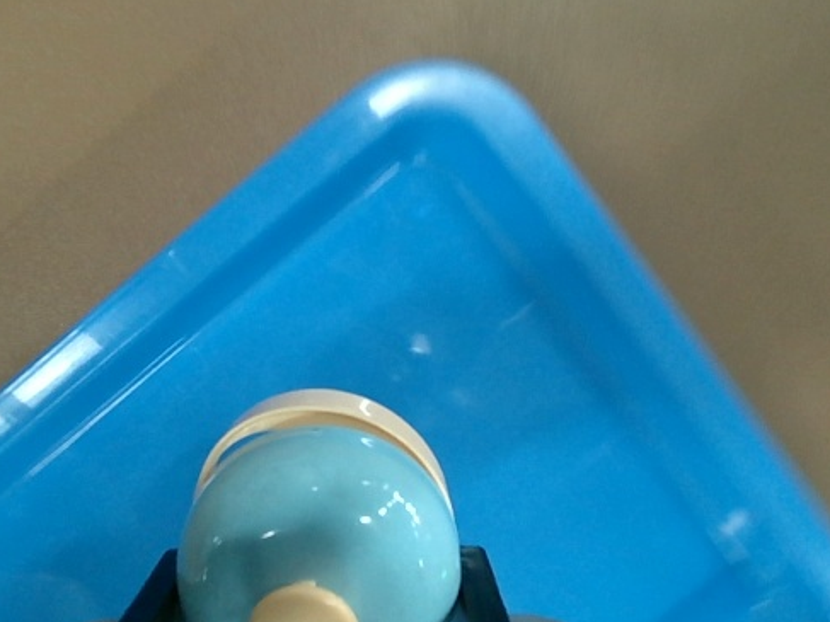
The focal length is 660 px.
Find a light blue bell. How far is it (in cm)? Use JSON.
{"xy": [329, 522], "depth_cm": 11.6}
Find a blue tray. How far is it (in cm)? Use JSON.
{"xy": [636, 437], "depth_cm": 23.1}
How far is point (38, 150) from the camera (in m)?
0.207
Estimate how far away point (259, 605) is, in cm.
11.0
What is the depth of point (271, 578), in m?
0.115
